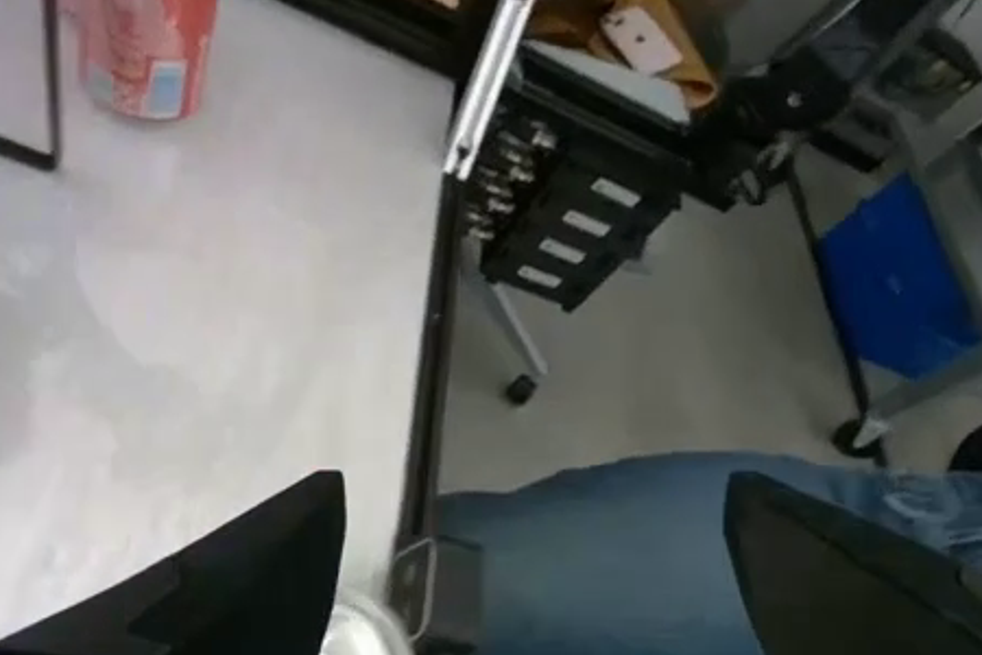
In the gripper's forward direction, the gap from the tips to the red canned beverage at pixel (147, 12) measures 29.3 centimeters.
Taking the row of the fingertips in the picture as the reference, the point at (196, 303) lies above it.
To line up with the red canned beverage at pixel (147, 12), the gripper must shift left.
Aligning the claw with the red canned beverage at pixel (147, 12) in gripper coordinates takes 17.0 centimeters left and 10.7 centimeters up.
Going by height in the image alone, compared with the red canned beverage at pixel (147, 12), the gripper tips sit lower.
